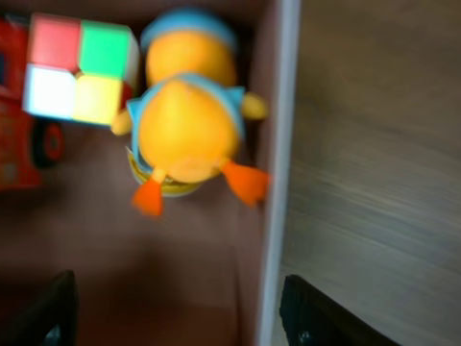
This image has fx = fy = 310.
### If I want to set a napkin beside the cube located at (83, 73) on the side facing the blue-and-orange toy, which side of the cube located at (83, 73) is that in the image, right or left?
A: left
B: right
B

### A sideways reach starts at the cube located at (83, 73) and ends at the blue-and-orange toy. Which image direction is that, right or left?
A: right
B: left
A

